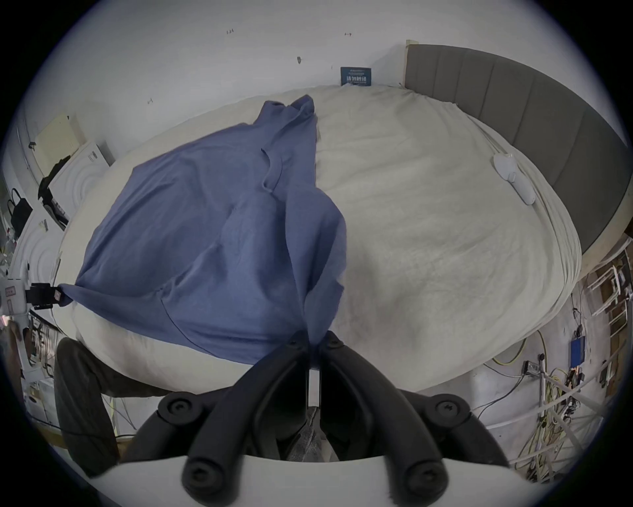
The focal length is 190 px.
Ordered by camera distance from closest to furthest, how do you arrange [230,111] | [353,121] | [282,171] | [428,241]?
[428,241], [282,171], [353,121], [230,111]

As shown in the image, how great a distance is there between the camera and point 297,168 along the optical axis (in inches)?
9.84

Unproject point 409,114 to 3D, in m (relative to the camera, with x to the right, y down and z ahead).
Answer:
(0.248, -0.374, 0.370)

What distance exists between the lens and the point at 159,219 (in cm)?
23.4

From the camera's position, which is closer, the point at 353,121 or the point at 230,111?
the point at 353,121

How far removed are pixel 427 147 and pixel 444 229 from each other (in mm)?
209

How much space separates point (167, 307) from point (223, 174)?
0.720 ft

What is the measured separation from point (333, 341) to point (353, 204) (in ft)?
0.538

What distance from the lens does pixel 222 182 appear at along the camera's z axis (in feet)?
0.842

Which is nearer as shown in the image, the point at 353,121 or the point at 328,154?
the point at 328,154

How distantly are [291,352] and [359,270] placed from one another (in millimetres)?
108

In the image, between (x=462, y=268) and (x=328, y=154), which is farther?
(x=328, y=154)

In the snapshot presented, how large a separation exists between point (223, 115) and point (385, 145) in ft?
2.161

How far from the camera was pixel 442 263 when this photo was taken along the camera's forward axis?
0.165 metres

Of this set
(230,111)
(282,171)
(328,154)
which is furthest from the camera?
(230,111)

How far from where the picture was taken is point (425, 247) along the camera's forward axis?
17.5 centimetres

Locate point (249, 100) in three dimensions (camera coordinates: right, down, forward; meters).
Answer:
(-0.323, -0.742, 0.667)

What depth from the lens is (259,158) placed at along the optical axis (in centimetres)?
27.3

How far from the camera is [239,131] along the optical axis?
1.125 ft

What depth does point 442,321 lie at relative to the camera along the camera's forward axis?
139 mm

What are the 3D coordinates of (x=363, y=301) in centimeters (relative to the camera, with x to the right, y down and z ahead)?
(4.1, 4.1, 15.6)

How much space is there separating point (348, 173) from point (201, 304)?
243mm

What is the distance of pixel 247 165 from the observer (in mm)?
270
